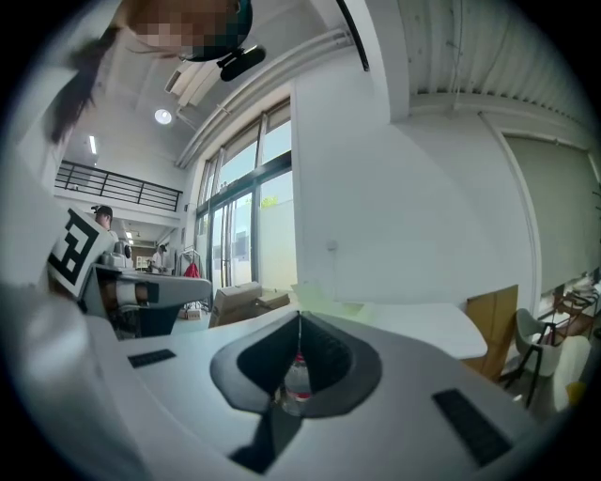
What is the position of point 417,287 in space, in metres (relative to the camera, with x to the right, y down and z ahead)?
(0.851, 0.349, 0.850)

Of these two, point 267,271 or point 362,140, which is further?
point 267,271

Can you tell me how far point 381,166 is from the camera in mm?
1082

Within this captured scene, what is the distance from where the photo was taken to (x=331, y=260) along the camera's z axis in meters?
1.233

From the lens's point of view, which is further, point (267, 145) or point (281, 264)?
point (267, 145)

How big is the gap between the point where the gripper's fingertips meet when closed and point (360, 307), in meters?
0.909

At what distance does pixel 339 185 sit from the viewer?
1.271m

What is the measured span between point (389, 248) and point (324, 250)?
55.2cm

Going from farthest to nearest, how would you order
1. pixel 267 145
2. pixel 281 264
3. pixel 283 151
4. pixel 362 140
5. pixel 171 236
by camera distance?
pixel 171 236 > pixel 267 145 > pixel 283 151 > pixel 281 264 > pixel 362 140

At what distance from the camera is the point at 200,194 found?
377.5cm

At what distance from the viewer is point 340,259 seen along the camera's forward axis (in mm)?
1192

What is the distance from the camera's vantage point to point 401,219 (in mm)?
970

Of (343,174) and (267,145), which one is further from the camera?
(267,145)

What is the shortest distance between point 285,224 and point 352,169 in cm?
112.1

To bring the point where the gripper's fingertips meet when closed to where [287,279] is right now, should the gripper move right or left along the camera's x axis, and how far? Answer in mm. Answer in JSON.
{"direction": "left", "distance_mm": 195}

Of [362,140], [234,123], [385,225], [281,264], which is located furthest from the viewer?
[234,123]

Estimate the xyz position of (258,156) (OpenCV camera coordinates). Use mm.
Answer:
(-847, -1601, 2395)

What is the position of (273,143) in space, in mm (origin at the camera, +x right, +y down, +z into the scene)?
(-571, -1891, 2402)

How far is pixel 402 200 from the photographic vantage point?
3.206 ft

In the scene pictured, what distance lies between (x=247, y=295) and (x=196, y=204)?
4091 mm

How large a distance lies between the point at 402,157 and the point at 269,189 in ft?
6.342

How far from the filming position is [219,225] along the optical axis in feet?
9.373

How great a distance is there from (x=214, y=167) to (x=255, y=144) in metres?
2.031

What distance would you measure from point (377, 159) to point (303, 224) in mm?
956

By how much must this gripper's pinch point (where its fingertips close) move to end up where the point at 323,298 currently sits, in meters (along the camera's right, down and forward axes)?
(0.149, 0.351, 0.823)

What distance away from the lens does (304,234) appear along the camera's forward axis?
1403 millimetres

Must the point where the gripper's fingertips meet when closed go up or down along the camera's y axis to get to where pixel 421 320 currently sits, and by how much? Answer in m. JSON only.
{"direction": "down", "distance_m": 0.366}
